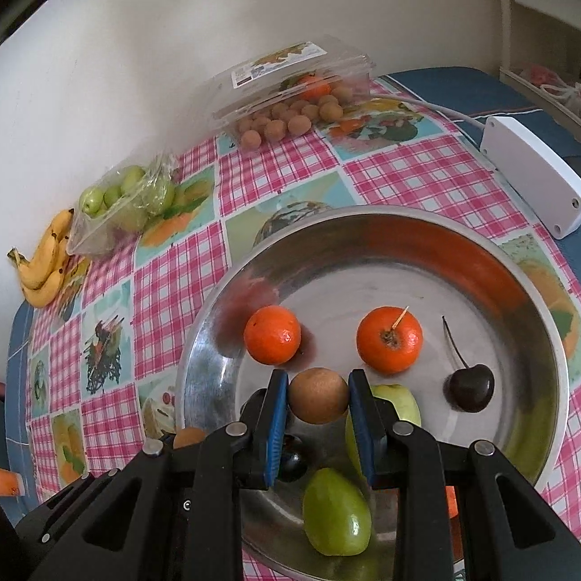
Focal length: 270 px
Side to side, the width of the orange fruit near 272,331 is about 34 millimetres.
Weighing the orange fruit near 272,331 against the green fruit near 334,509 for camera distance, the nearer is the green fruit.
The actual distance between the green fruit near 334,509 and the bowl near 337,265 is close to 151 millimetres.
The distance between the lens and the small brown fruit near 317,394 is 109 millimetres.
